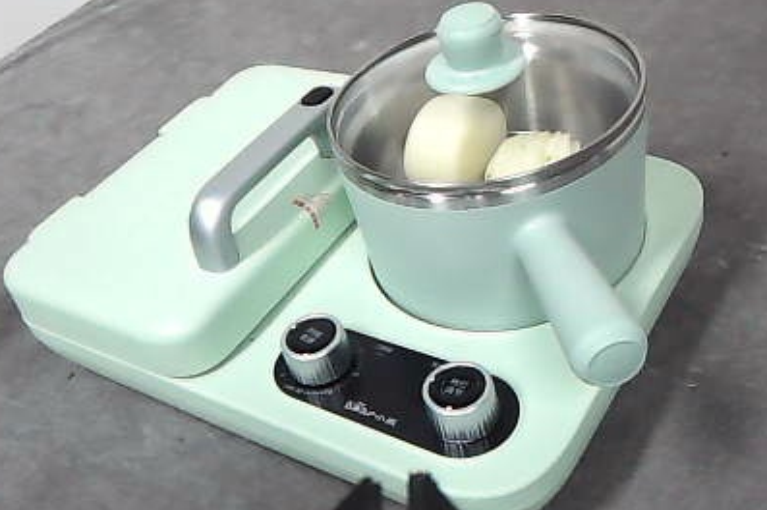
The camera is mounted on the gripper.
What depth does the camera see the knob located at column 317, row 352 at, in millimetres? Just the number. 427
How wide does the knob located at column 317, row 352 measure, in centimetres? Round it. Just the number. 3
